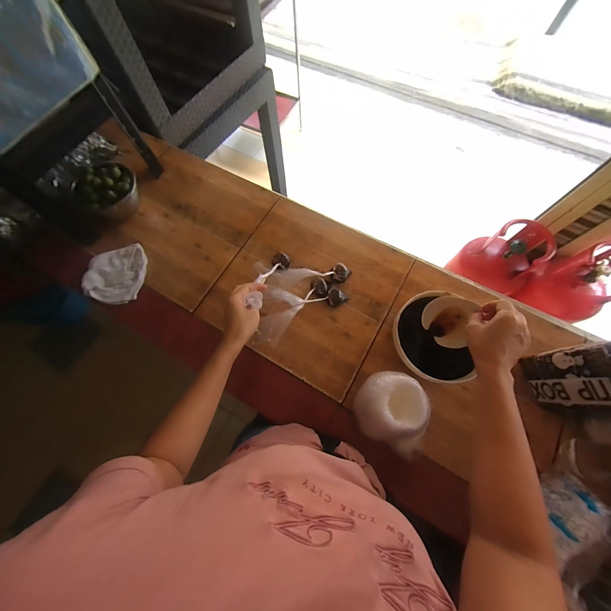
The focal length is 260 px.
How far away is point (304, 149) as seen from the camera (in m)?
2.067

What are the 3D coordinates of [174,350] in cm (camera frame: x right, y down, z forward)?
(-30.9, 10.7, 61.0)

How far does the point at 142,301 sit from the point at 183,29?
1.125 m

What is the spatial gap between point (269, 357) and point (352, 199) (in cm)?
206.9

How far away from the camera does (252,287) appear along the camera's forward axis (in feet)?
1.635

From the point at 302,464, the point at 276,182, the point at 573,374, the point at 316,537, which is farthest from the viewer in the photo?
the point at 276,182

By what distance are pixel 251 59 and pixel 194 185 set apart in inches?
25.11

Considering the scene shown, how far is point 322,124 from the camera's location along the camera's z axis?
76.66 inches

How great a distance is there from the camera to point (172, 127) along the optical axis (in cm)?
83.5

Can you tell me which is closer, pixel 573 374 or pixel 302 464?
pixel 302 464

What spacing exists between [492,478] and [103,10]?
1128 mm

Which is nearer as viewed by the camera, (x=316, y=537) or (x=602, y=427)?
(x=316, y=537)

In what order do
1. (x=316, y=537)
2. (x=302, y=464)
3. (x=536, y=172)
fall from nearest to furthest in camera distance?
(x=316, y=537) → (x=302, y=464) → (x=536, y=172)

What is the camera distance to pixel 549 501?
0.431 m

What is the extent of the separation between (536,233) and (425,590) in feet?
4.113

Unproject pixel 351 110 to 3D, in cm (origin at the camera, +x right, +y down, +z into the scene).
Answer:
(34.1, -144.2, 190.5)

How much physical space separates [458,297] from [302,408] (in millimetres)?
393

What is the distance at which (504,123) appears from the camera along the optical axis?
1.985 m

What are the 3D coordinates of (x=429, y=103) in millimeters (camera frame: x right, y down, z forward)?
(910, -1487, 1898)

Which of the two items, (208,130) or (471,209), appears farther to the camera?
(471,209)

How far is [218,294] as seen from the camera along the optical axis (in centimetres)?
63.2

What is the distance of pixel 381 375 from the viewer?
1.560 feet

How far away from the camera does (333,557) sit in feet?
0.625
